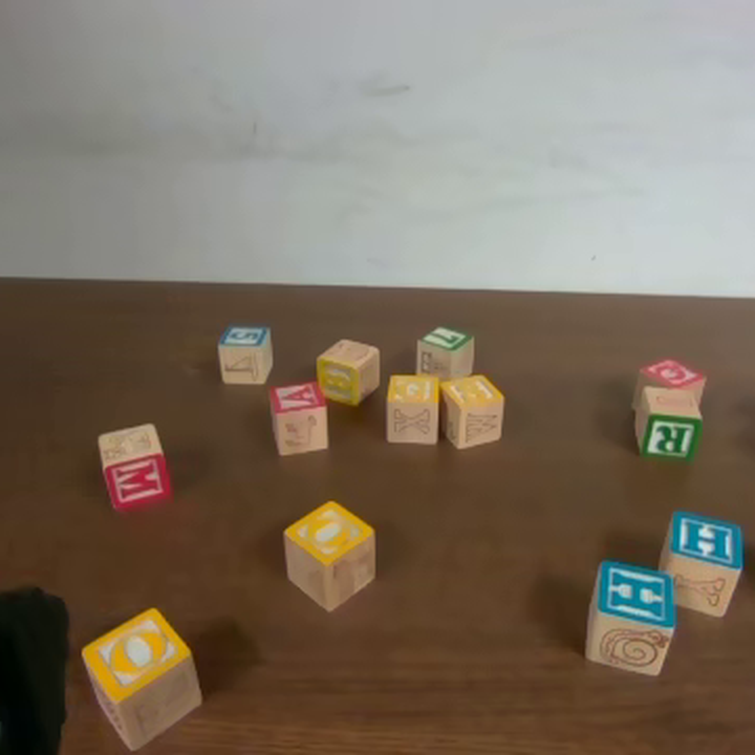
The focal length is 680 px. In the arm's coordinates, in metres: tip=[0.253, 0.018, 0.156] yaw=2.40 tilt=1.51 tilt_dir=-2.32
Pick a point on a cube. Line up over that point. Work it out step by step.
Cube: pixel (632, 611)
Spot straight below the gripper: below the image
Offset right in the image ≈ 0.096 m
Offset up in the image ≈ 0.122 m
Image right, in the arm's axes = (cos(yaw), sin(yaw)) = (cos(2.40), sin(2.40)) = (-0.737, 0.675)
Image up, in the arm's axes = (-sin(yaw), cos(yaw)) = (-0.675, -0.737)
Move = offset right · image right + offset up · image up = 0.096 · (-0.737, 0.675) + 0.122 · (-0.675, -0.737) = (-0.153, -0.025) m
New position = tip + move = (0.253, 0.018) + (-0.153, -0.025) = (0.100, -0.007) m
Length of the move = √((-0.153)² + (-0.025)²) = 0.155 m
Lined up to begin with (within 0.02 m)? 0.155 ≥ 0.02, so no
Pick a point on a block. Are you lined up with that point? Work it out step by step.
Block: pixel (137, 659)
Spot straight below the gripper: below the image
Offset right in the image ≈ -0.093 m
Offset up in the image ≈ 0.098 m
Image right, in the arm's axes = (cos(yaw), sin(yaw)) = (cos(2.40), sin(2.40)) = (-0.737, 0.675)
Image up, in the arm's axes = (-sin(yaw), cos(yaw)) = (-0.675, -0.737)
Move = offset right · image right + offset up · image up = -0.093 · (-0.737, 0.675) + 0.098 · (-0.675, -0.737) = (0.002, -0.135) m
New position = tip + move = (0.253, 0.018) + (0.002, -0.135) = (0.255, -0.117) m
Length of the move = √(0.002² + (-0.135)²) = 0.135 m
Lined up (within 0.02 m)? 0.135 ≥ 0.02, so no
